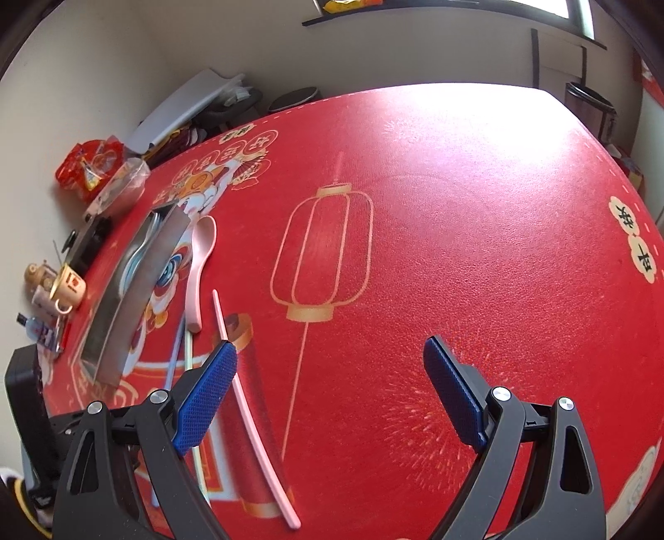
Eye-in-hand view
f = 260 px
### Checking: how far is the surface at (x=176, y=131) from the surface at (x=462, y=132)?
954 millimeters

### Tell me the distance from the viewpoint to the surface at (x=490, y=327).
146 millimeters

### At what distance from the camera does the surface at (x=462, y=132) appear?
259 millimeters

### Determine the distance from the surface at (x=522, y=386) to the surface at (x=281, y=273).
214 millimeters

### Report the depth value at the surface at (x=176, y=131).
733 millimeters

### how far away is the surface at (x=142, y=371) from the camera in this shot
226 millimeters

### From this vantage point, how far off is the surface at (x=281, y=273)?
230 millimeters

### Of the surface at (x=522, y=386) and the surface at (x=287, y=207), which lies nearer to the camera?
the surface at (x=522, y=386)

